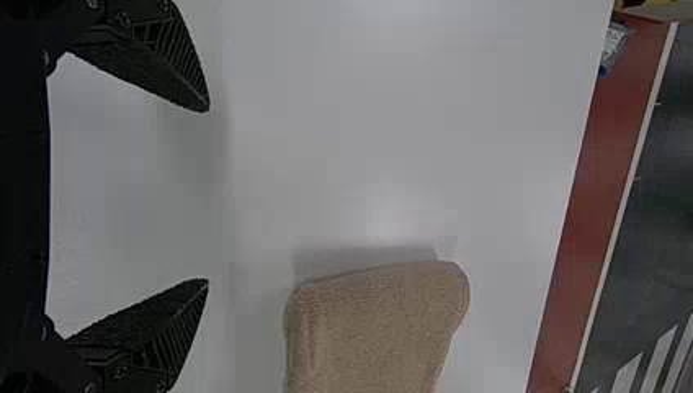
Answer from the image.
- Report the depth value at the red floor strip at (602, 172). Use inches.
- Roughly 88.5 in from the viewpoint.
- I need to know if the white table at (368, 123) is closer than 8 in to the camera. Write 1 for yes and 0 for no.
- 0
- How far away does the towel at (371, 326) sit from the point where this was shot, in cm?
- 30.0 cm.
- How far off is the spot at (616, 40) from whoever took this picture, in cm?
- The depth is 161.6 cm.
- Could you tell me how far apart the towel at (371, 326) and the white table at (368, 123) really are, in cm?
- It's about 16.9 cm.
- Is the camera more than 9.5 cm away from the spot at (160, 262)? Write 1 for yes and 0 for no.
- 1
